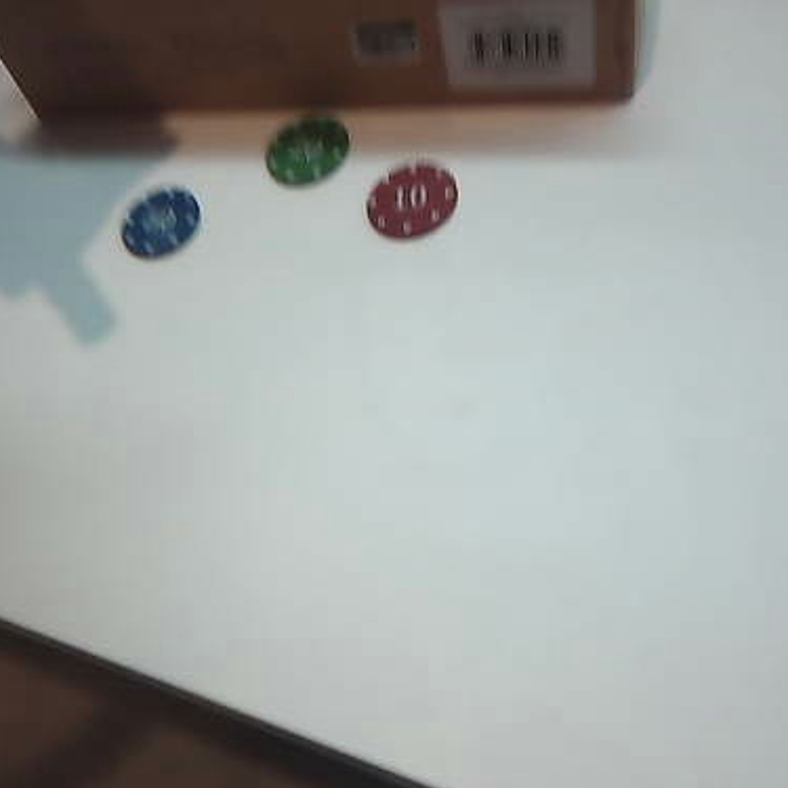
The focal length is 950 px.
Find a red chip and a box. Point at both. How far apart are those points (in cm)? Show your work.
Red chip: at (412, 200), depth ≈ 40.1 cm
Box: at (76, 53), depth ≈ 44.6 cm
Difference in the image plane ≈ 17.2 cm
Depth difference = 44.6 - 40.1 = 4.5 cm
Straight-line distance = √(difference in the image plane² + depth difference²) = √(17.2² + 4.5²) = 17.8 cm
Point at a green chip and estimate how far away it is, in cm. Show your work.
Location: (309, 148)
Edges: (267, 151), (347, 151)
Apparent size = 347 - 267 = 80 px
True size ≈ 3.8 cm
Depth = focal length × true size / apparent size = 950 × 3.8 / 80 = 45.1 cm
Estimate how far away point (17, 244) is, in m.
0.46
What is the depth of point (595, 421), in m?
0.34
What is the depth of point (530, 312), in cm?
36.4
